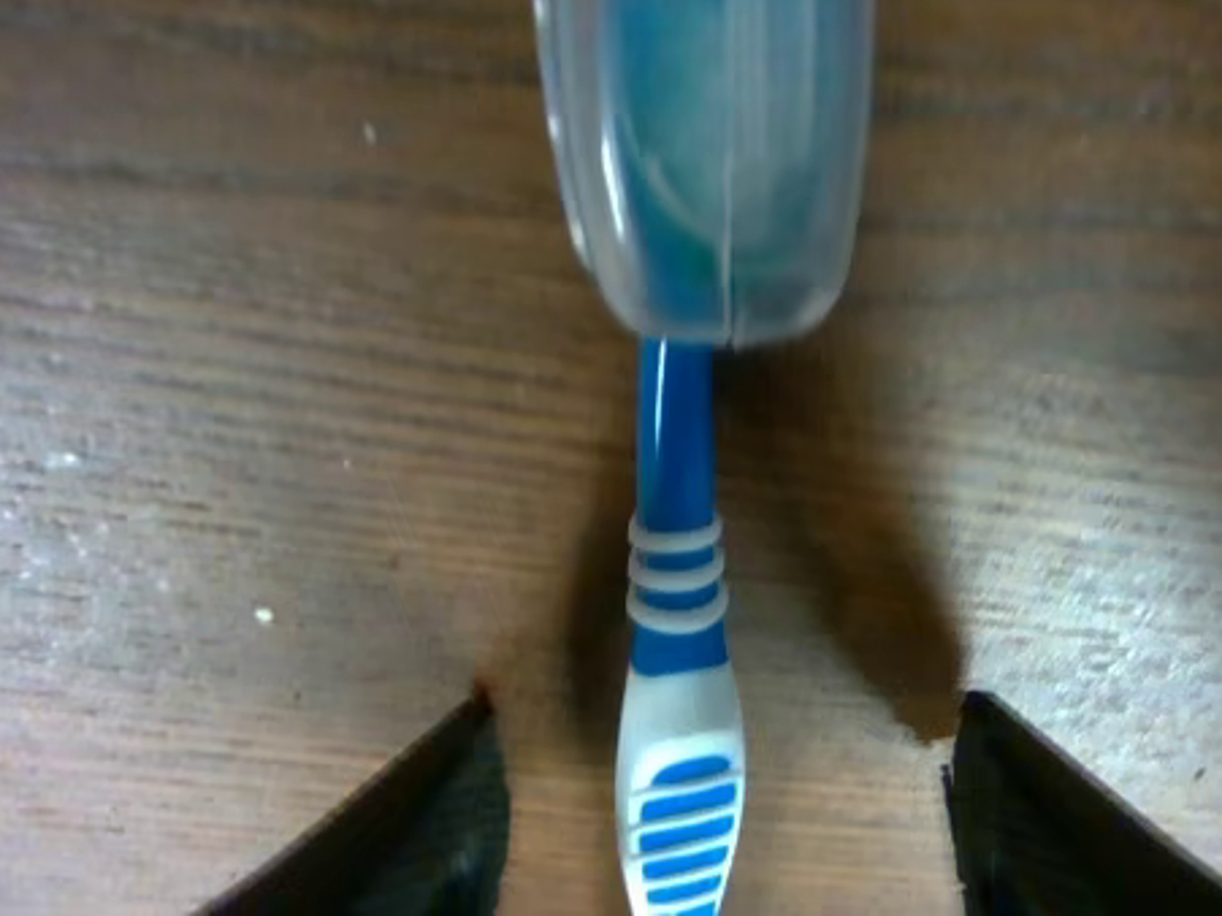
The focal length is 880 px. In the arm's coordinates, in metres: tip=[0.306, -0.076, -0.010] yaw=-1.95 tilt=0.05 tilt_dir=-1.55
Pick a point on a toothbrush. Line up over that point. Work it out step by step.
Toothbrush: at (684, 741)
Where the gripper would land: (729, 741)
Error right in the image ≈ -0.005 m
Error up in the image ≈ 0.009 m
Image right, in the arm's axes = (cos(yaw), sin(yaw)) = (cos(-1.95), sin(-1.95)) = (-0.370, -0.929)
Image up, in the arm's axes = (-sin(yaw), cos(yaw)) = (0.929, -0.370)
Move = error right × image right + error up × image up = -0.005 × (-0.370, -0.929) + 0.009 × (0.929, -0.370) = (0.010, 0.001) m
New position = tip + move = (0.306, -0.076) + (0.010, 0.001) = (0.316, -0.075) m
Distance to move = √(0.010² + 0.001²) = 0.010 m
Lined up already (within 0.02 m)? 0.010 < 0.02, so yes
